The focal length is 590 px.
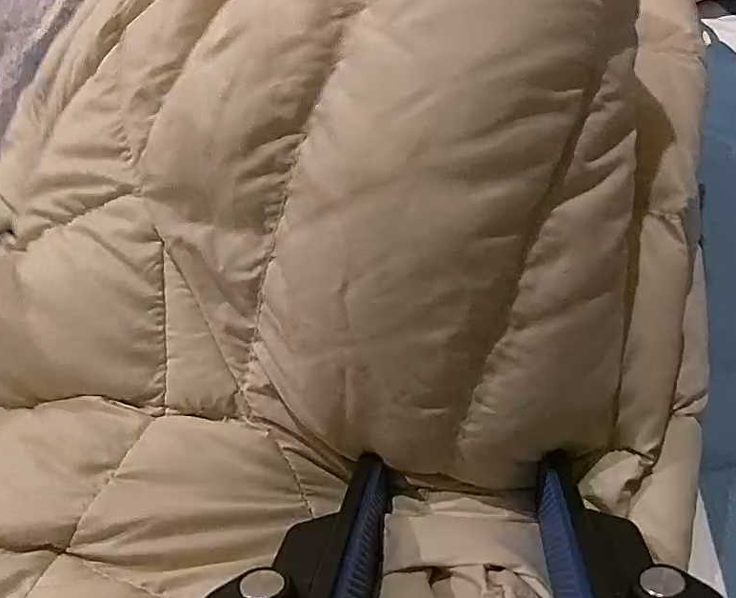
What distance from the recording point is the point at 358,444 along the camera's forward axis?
0.109m

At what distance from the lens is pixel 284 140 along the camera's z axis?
0.334 ft

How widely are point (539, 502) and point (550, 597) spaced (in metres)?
0.019

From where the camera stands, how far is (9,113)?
46.2 cm

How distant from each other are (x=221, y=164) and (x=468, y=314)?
55 mm

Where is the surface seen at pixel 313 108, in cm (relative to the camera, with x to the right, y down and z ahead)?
(-1.0, -3.3, 9.8)

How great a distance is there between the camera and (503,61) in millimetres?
81

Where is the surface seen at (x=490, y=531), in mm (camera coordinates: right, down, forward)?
(22, 44, 102)

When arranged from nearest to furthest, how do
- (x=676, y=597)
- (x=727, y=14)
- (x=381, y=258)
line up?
(x=676, y=597) < (x=381, y=258) < (x=727, y=14)

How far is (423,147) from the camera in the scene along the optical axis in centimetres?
8.7

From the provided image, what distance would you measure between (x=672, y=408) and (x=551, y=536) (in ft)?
0.121

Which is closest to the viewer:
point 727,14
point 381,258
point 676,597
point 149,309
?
point 676,597

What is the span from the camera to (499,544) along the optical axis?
0.099 metres

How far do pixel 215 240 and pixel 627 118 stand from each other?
8.1cm

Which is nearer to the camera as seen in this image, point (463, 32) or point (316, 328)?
point (463, 32)

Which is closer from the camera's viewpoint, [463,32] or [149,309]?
[463,32]

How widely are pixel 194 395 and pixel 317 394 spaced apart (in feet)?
0.111

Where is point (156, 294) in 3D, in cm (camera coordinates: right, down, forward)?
(-4.8, -0.1, 12.5)

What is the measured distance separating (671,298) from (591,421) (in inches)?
1.15

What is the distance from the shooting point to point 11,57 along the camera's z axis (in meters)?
0.435

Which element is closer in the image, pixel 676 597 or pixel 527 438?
pixel 676 597

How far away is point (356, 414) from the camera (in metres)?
0.106

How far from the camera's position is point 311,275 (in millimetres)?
101
